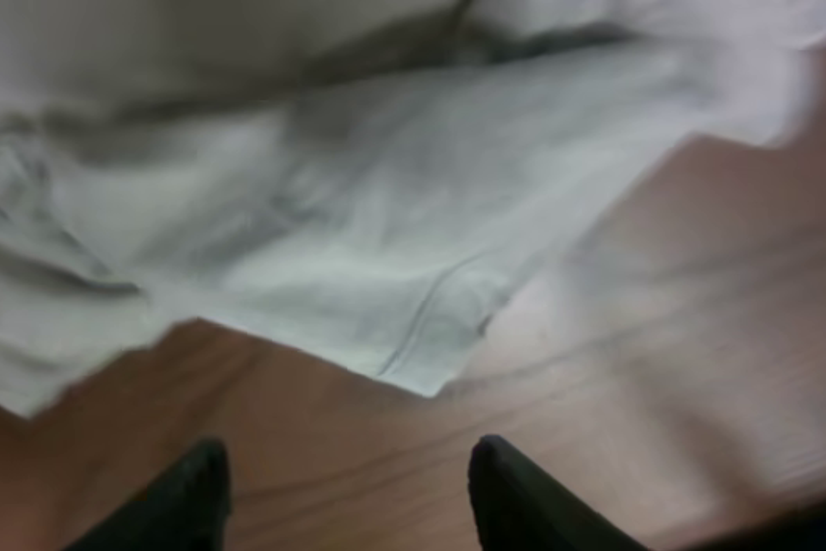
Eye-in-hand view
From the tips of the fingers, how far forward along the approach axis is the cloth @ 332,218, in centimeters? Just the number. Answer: 8.2
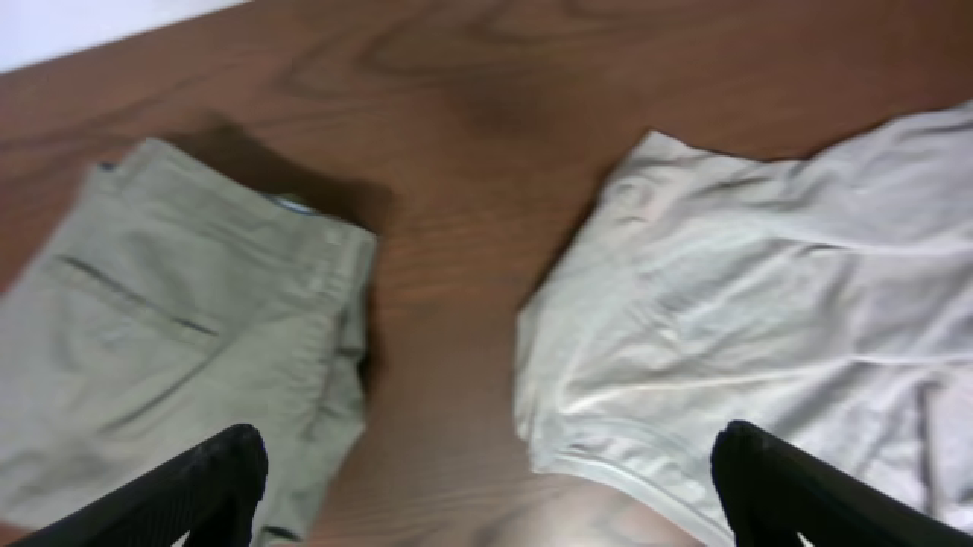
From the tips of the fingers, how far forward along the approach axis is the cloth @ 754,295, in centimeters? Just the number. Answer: 30.5
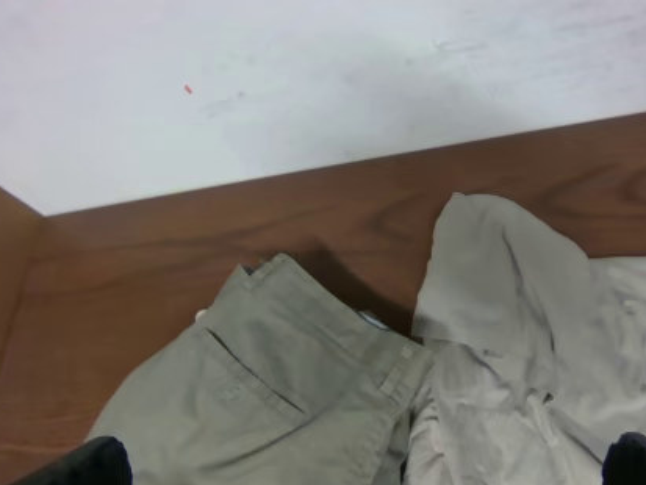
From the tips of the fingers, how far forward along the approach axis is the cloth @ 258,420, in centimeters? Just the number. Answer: 26.0
